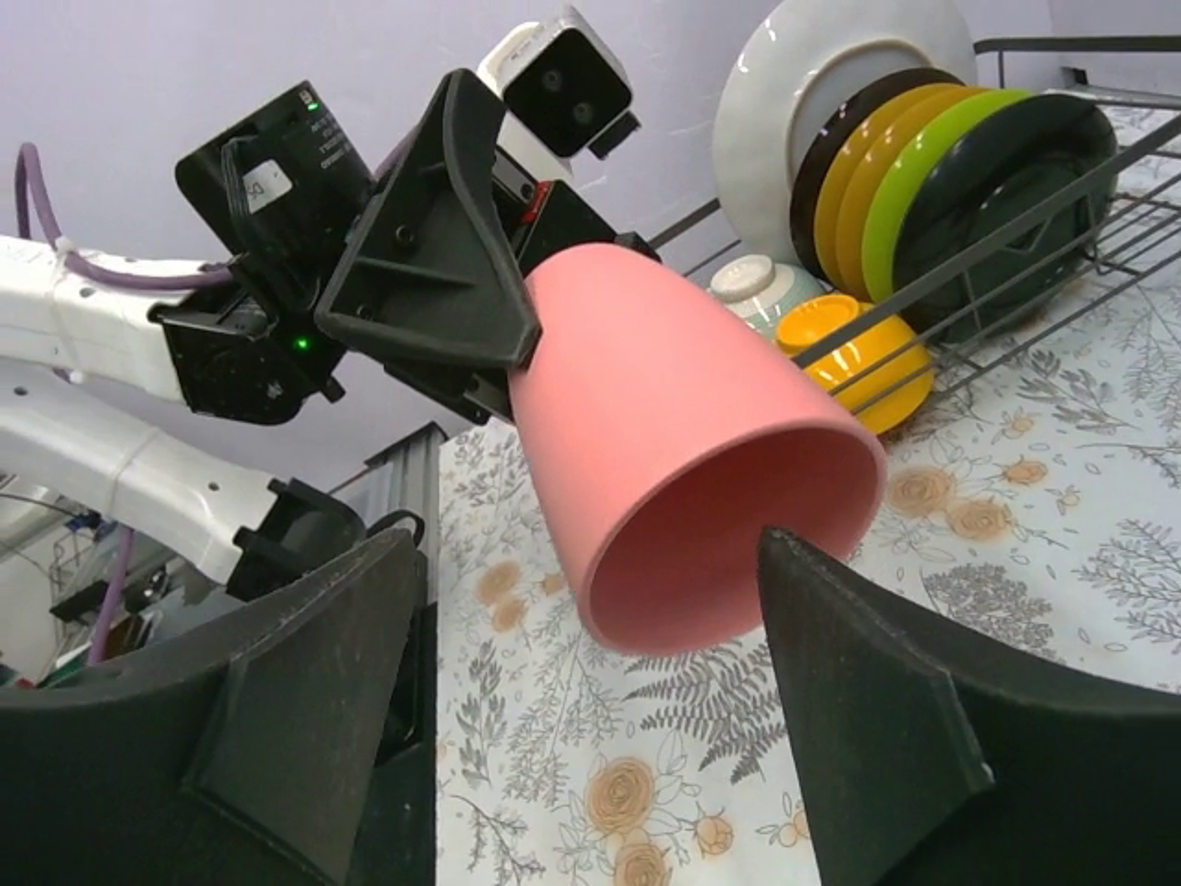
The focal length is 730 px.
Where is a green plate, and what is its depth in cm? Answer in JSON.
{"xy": [899, 185], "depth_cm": 42.3}
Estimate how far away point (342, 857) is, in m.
0.11
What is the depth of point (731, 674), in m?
0.39
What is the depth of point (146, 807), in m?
0.06
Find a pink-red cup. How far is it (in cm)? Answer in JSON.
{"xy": [678, 438], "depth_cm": 14.2}
